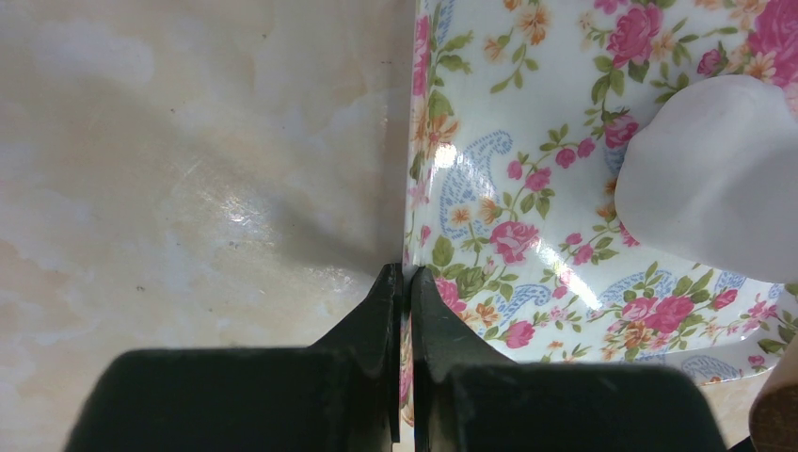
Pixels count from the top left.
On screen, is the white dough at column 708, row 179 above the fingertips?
yes
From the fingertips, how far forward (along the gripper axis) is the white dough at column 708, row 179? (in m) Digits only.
0.016
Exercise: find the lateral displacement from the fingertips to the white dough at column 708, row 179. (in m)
0.100 right
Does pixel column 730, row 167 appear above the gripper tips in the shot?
yes
